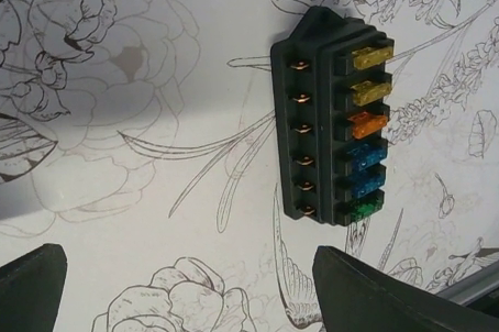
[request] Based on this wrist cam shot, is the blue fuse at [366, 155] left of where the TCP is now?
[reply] no
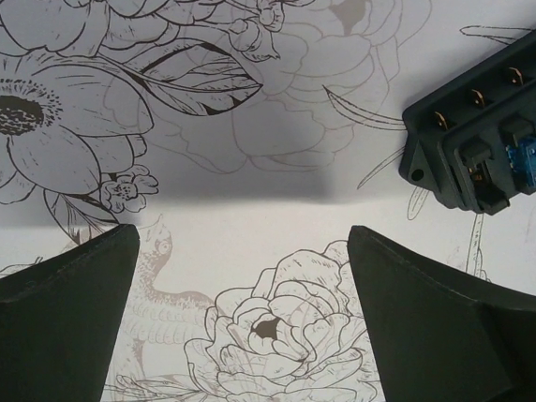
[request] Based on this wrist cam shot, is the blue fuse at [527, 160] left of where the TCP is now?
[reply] no
